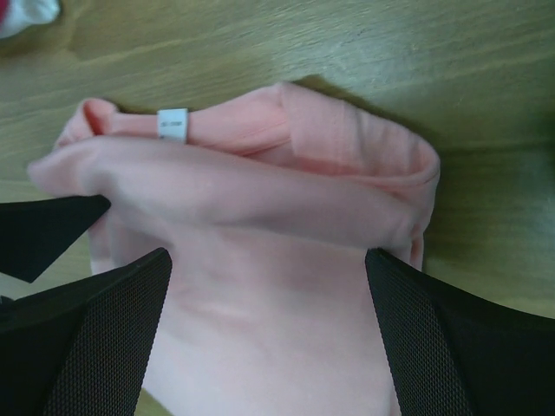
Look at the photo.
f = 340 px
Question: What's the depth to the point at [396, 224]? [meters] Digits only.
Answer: 0.127

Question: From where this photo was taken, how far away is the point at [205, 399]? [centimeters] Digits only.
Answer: 23.9

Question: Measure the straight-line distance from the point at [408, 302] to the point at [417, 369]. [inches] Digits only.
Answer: 0.7

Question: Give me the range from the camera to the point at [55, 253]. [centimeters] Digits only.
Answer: 23.4

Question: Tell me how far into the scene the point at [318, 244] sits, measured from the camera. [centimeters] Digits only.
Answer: 15.6

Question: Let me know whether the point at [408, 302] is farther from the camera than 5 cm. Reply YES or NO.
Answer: YES.

